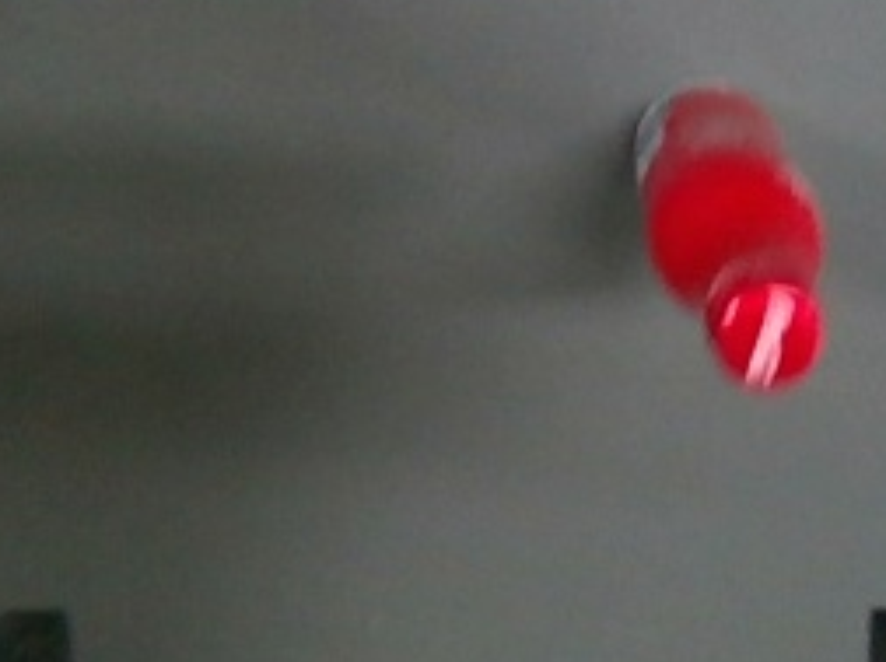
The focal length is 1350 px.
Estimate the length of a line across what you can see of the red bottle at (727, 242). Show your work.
Actual size: about 5.3 cm
Edge pixels: (658, 280), (812, 196)
Apparent size = sqrt((812 - 658)^2 + (280 - 196)^2) = 175 px
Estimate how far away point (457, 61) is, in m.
0.505
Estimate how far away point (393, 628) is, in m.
0.572
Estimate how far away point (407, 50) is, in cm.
50.5
